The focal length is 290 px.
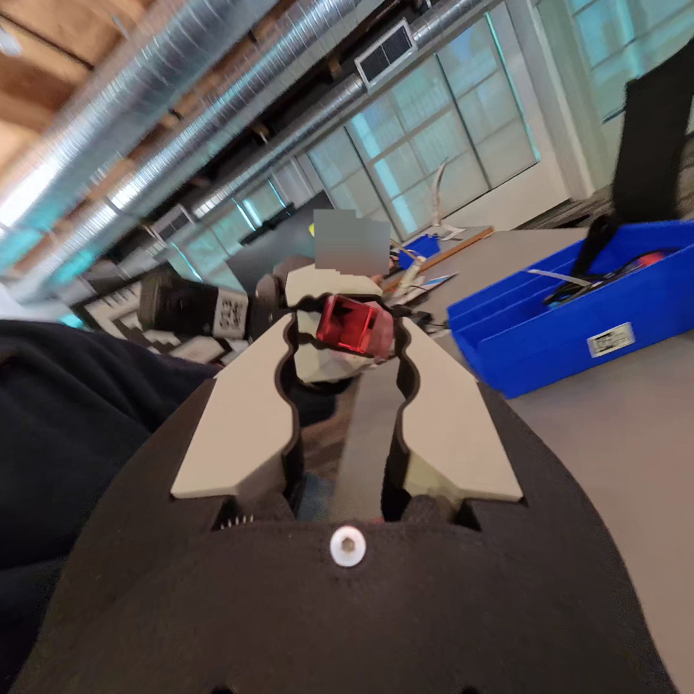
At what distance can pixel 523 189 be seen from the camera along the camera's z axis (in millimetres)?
4440

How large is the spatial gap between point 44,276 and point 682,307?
549.6 centimetres

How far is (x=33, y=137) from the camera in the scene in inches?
101.67

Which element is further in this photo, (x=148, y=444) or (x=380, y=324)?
(x=380, y=324)

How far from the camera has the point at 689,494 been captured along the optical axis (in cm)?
21.5

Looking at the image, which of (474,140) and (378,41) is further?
(474,140)

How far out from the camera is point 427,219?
16.010ft

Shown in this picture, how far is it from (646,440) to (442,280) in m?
1.087

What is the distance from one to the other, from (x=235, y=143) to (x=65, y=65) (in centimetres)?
188.6

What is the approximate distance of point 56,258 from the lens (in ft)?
11.818

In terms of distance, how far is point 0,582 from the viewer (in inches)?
8.18

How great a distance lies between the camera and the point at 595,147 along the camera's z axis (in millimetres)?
3893

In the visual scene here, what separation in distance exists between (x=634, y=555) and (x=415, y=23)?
5.151 m

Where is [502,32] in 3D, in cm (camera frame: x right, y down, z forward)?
(208.5, -420.7, 389.3)

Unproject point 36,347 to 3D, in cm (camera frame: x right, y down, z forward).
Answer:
(-35.0, 0.1, 32.8)

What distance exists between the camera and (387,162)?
468.3 cm

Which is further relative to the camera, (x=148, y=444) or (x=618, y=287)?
(x=618, y=287)
